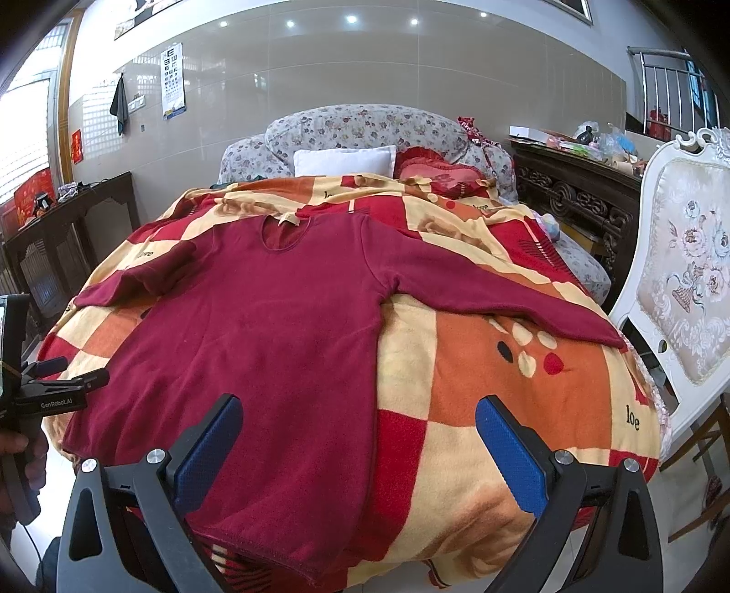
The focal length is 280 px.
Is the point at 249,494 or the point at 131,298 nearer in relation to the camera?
the point at 249,494

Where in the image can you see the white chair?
(685, 274)

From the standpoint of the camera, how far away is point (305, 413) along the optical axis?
0.232 meters

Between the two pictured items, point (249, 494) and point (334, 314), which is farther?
point (334, 314)

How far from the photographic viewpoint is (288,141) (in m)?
1.005

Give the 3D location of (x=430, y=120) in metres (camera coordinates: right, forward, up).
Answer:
(0.297, 0.959, 0.826)

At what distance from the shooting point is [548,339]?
31.5cm

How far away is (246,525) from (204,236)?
51.3 cm

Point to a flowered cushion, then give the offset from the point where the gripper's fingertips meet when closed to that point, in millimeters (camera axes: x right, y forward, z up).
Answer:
(365,126), offset (22, 843, 817)

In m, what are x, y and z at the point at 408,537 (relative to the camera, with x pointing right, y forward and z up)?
(0.036, 0.157, -0.164)

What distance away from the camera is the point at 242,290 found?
0.386m

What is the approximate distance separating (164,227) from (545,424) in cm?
85.2

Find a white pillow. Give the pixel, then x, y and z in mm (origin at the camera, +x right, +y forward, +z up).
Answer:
(345, 160), at (-58, 960, 592)

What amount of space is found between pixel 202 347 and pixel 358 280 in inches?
8.71

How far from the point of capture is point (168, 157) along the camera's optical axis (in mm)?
1256

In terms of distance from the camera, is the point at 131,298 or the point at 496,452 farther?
the point at 131,298

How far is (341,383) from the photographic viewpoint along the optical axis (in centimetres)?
25.8

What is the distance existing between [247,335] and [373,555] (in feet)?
0.870

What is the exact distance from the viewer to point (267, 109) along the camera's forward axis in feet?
3.743

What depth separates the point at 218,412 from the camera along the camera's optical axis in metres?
0.090
